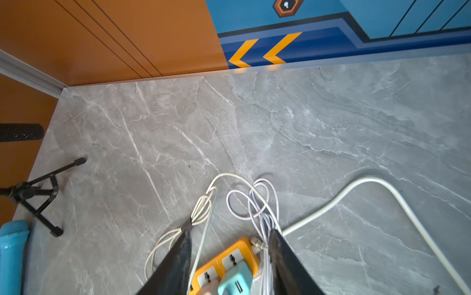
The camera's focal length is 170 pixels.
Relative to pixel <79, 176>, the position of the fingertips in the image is lower.
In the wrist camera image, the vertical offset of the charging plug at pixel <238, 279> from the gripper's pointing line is 6.2 inches down.
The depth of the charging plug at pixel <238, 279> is 8.6 inches.
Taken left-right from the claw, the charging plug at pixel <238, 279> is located 0.4 inches right.
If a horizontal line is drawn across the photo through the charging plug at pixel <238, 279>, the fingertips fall above it.
